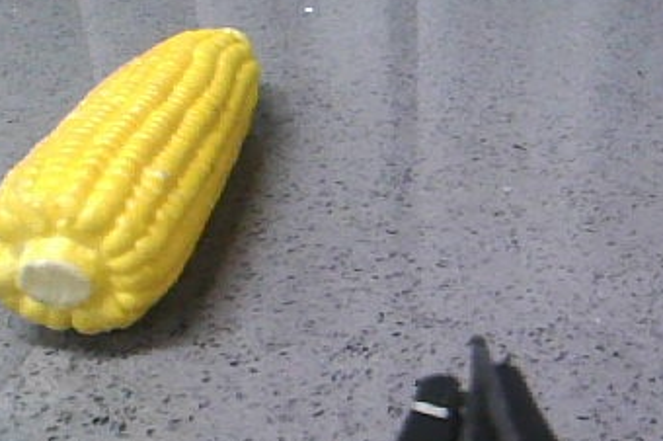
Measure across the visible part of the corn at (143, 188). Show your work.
Physical size ≈ 5.3 cm
Edges: (69, 114), (196, 241)
Size in pixels = sqrt((196 - 69)^2 + (241 - 114)^2) = 180 px
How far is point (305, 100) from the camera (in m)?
0.401
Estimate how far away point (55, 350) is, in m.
0.251
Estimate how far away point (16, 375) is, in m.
0.241
